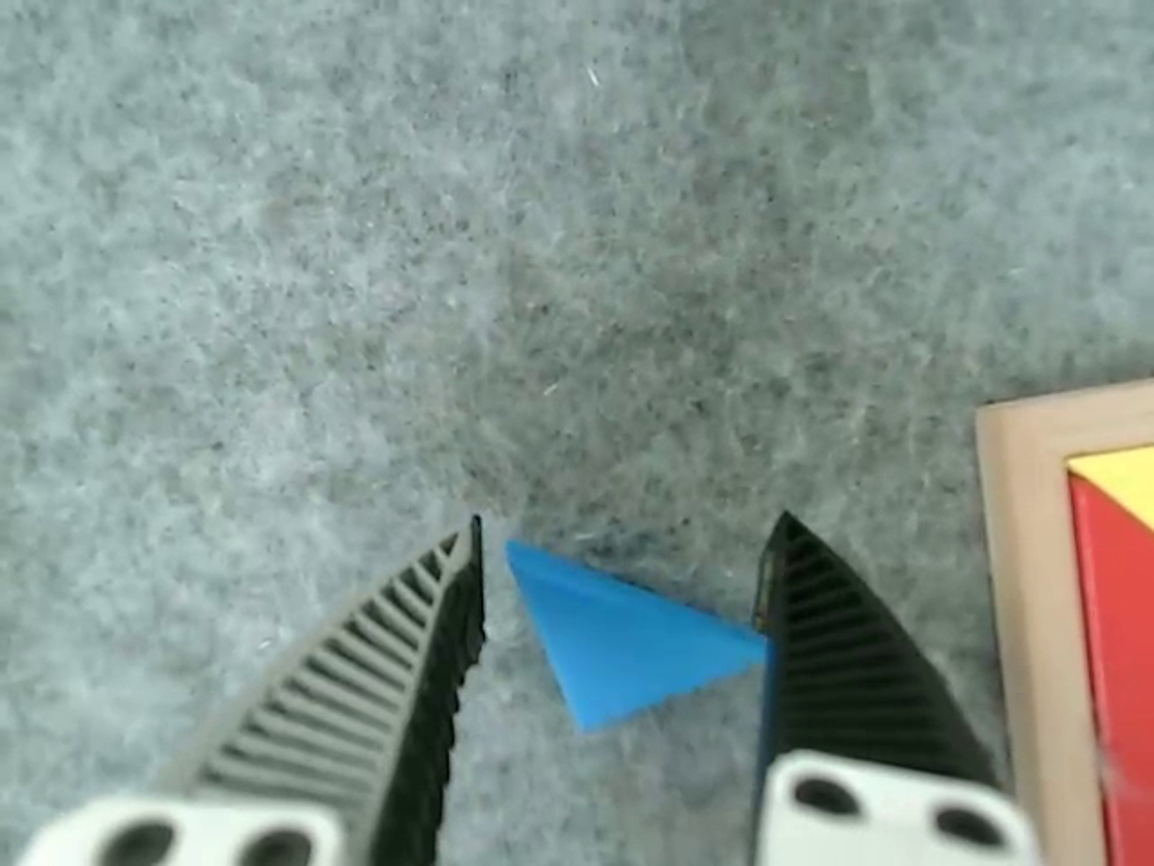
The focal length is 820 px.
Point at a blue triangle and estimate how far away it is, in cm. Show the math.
Pixel: (626, 648)
Edge pixels: (587, 730), (641, 588)
Size in the image = √((641 - 587)² + (730 - 588)²) = 152 px
Physical size ≈ 2.5 cm
Depth = focal length × physical size / size in the image = 820 × 2.5 / 152 = 13.5 cm
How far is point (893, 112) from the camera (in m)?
0.137
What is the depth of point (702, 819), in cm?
14.2
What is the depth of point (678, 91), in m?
0.135
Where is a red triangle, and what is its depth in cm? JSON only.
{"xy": [1115, 542], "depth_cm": 13.2}
